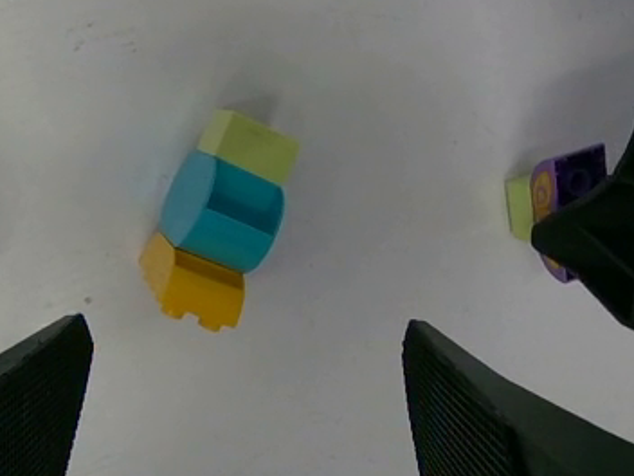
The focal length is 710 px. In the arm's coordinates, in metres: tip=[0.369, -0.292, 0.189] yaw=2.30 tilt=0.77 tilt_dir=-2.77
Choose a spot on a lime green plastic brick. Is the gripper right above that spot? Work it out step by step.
Lime green plastic brick: pixel (235, 139)
Spot straight below the gripper: (135, 218)
Gap right in the image ≈ 0.033 m
Gap up in the image ≈ 0.036 m
Image right, in the arm's axes = (cos(yaw), sin(yaw)) = (cos(2.30), sin(2.30)) = (-0.666, 0.746)
Image up, in the arm's axes = (-sin(yaw), cos(yaw)) = (-0.746, -0.666)
Move = gap right × image right + gap up × image up = 0.033 × (-0.666, 0.746) + 0.036 × (-0.746, -0.666) = (-0.049, 0.001) m
New position = tip + move = (0.369, -0.292) + (-0.049, 0.001) = (0.320, -0.291) m
Length of the move = √((-0.049)² + 0.001²) = 0.049 m
Lined up (within 0.02 m)? 0.049 ≥ 0.02, so no
